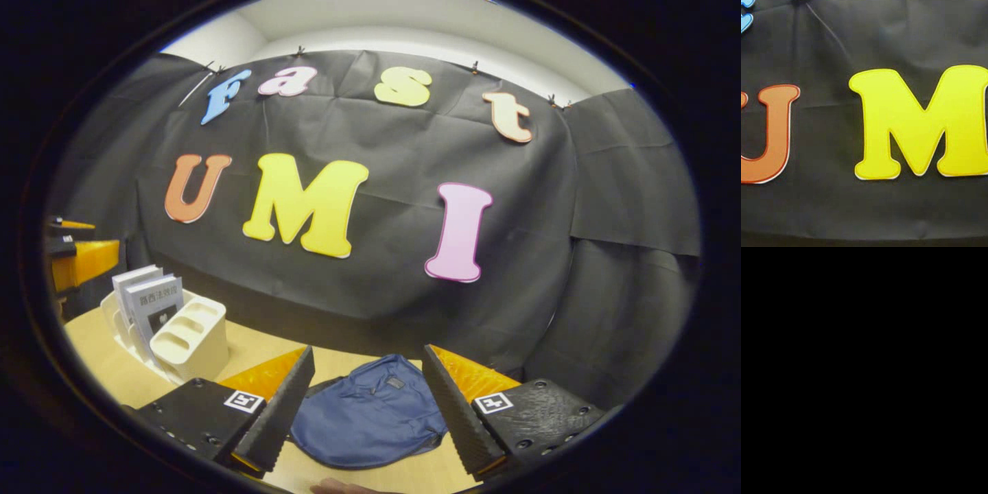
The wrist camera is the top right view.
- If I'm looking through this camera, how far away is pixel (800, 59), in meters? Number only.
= 0.689
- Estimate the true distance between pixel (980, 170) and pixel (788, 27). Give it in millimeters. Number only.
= 682
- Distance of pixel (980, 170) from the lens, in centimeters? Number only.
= 57.3
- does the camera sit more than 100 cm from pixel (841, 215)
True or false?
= false
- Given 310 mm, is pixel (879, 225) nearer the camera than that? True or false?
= false
